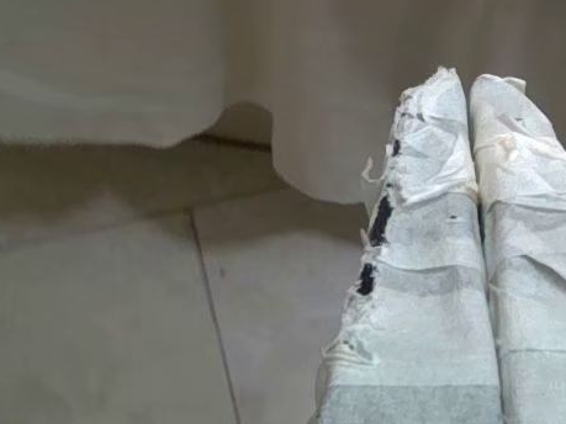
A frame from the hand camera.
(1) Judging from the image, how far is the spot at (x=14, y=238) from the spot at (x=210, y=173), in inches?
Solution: Somewhere around 7 inches.
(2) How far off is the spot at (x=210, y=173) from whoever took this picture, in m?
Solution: Approximately 0.79 metres.
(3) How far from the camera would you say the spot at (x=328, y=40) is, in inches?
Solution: Somewhere near 17 inches.
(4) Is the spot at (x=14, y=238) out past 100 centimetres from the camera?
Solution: no
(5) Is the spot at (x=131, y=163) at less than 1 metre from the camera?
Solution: yes
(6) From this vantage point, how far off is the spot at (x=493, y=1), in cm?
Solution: It's about 40 centimetres away.
